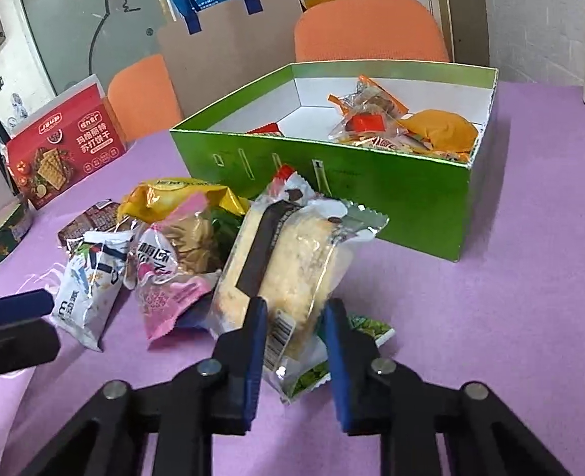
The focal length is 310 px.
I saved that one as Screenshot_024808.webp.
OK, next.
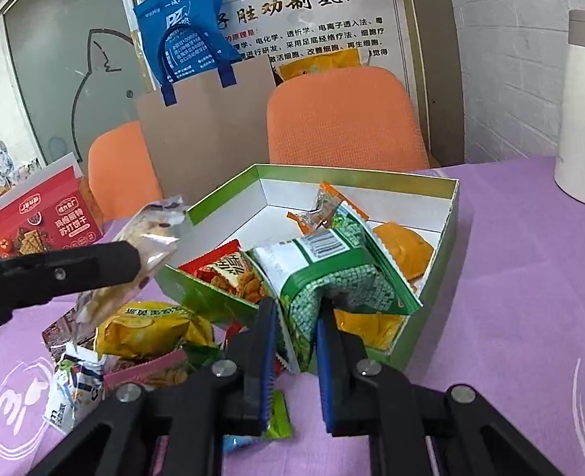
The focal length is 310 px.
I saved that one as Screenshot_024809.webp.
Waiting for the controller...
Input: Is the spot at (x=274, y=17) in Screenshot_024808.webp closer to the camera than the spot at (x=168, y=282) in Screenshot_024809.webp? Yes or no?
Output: no
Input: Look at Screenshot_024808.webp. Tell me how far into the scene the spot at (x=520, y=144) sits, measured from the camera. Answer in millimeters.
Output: approx. 241 millimeters
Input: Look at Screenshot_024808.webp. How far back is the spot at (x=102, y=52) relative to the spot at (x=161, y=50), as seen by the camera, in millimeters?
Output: approx. 270 millimeters
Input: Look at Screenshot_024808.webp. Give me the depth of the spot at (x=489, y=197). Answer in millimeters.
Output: approx. 204 millimeters
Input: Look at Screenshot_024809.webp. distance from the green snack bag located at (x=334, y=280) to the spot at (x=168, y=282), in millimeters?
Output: approx. 235 millimeters
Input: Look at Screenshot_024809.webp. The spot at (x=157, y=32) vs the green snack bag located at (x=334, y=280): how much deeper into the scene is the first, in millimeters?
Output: approx. 648 millimeters
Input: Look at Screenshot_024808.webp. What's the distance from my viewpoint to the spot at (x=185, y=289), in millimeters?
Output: approx. 162 millimeters
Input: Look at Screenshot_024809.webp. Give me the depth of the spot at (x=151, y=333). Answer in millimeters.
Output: approx. 233 millimeters
